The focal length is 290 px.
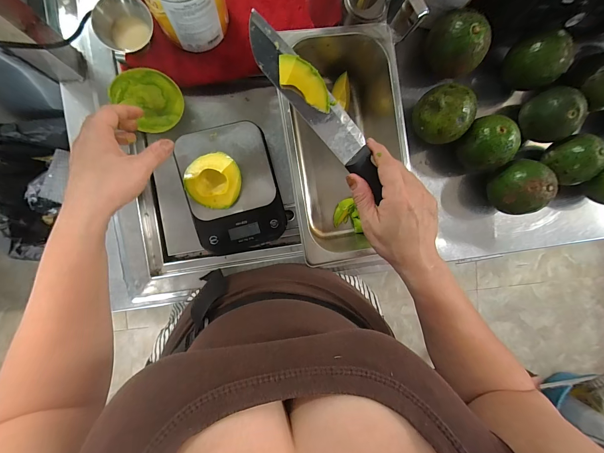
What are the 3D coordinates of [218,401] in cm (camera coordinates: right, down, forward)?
(-4.8, 10.1, 16.6)

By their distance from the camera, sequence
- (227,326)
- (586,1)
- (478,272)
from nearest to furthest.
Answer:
1. (227,326)
2. (586,1)
3. (478,272)

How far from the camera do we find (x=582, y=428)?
124.5 centimetres

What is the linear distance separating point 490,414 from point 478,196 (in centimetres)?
37.0

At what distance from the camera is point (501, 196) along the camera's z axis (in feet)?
1.514

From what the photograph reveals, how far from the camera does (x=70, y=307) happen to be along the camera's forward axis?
247 millimetres

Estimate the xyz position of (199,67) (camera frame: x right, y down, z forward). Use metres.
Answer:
(-0.155, -0.242, 0.437)

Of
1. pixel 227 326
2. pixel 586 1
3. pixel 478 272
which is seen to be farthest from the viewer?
pixel 478 272

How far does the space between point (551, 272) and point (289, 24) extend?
170.1 cm

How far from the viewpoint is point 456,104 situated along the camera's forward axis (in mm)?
408

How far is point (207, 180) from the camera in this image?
42.2 cm

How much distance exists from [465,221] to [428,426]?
1.411 ft

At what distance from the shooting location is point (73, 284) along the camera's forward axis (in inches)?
9.71

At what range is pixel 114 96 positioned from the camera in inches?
16.09

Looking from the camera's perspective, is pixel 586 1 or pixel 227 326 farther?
pixel 586 1

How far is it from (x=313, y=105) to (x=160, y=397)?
0.261 m

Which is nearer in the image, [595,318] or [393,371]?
[393,371]

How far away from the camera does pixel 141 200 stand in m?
0.452

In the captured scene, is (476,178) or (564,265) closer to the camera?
(476,178)

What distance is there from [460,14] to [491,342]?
43.7cm

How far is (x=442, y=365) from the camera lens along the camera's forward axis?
31.4cm

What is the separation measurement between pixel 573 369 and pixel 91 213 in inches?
81.81

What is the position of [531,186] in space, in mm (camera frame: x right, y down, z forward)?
(345, -60, 433)
